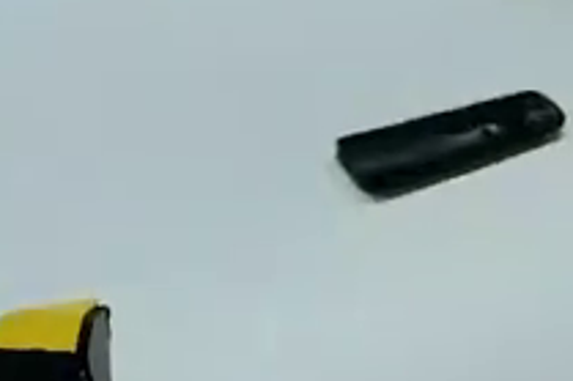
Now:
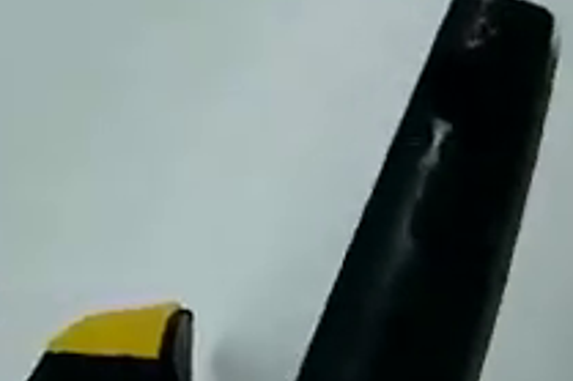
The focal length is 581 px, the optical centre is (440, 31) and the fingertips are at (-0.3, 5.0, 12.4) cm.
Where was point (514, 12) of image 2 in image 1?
[552, 113]
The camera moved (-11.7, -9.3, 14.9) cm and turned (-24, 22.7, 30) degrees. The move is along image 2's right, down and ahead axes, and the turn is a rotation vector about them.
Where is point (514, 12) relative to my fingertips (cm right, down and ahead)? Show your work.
In image 1: (552, 113)
Lens distortion: small
With the camera's turn undone = (552, 113) rotated by (24, -22.7, -30) degrees = (287, -135)
Shift in x = 287 − 514 = -227 px
Pixels from centre = 287 − 440 = -153 px
Depth = (focal length × move right − pixels from centre × move ahead) ÷ shift = (581 × (-11.7) − (-153) × 14.9) ÷ (-227) = (-6797.7 − (-2279.7)) ÷ (-227) = -4518 ÷ (-227) = 19.9 cm
Right of the camera = (x − centre x) × depth ÷ focal length = (514 − 440) × 19.9 ÷ 581 = 2.5 cm
Down from the camera = (y − centre y) × depth ÷ focal length = (12 − 31) × 19.9 ÷ 581 = -0.7 cm
Offset = (right, down, depth) − fingertips = (2.5, -0.7, 19.9) − (-0.3, 5.0, 12.4) = (2.8, -5.7, 7.5) cm
Between the fingers? no
